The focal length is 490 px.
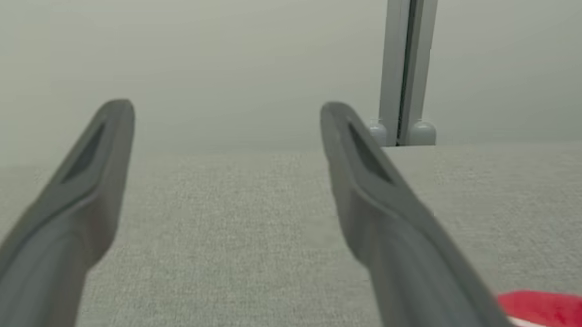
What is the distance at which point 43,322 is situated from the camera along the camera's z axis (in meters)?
0.06

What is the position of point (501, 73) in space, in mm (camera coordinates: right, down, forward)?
(299, -130, 714)

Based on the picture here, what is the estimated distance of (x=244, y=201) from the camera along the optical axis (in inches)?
14.83

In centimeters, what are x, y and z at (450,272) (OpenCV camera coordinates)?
(2.1, 1.4, 7.2)

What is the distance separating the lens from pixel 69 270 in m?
0.07

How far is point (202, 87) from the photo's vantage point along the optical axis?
70.2 cm

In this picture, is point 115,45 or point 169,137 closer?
point 115,45

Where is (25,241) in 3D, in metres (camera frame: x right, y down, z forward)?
(-0.038, 0.011, 0.070)

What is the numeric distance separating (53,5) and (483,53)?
60.7 centimetres

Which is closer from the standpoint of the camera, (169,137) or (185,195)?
(185,195)

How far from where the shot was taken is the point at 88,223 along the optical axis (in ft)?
0.25

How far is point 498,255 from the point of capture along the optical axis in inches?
12.58

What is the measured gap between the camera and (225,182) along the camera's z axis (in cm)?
40.2

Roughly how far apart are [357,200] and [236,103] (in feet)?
2.13

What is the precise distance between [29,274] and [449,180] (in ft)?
1.21

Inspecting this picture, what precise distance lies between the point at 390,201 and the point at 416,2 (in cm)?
64.1

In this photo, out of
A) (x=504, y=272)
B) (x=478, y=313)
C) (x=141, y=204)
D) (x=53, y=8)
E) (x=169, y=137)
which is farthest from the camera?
(x=169, y=137)

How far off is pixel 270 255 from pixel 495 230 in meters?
0.15

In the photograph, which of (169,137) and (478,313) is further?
(169,137)

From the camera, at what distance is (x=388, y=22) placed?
0.66 meters

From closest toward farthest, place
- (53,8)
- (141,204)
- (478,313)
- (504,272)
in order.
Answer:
(478,313)
(504,272)
(141,204)
(53,8)

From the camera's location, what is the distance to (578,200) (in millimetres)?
372

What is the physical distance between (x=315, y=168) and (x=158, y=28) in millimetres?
361
